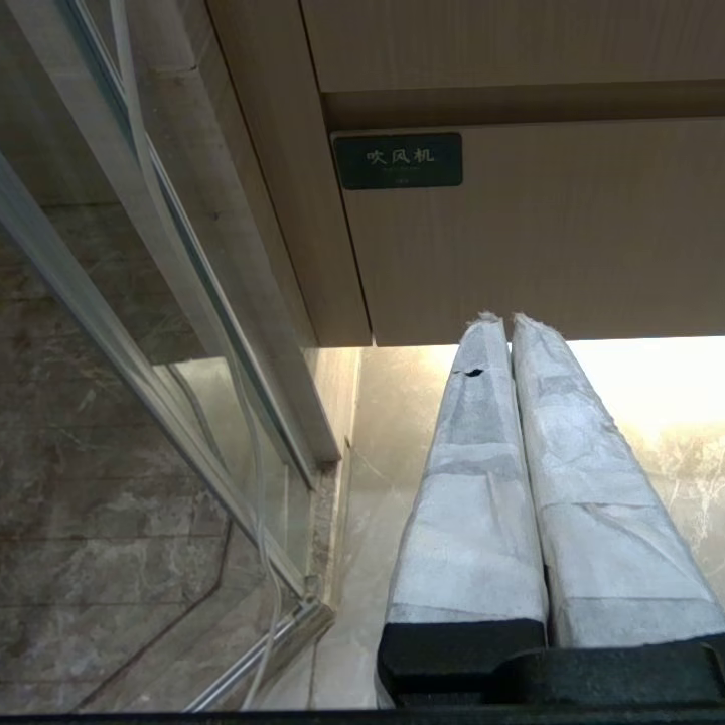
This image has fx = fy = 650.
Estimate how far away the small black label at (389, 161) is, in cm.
51.4
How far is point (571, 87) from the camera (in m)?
0.467
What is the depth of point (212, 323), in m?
0.466
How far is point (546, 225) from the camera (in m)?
0.571
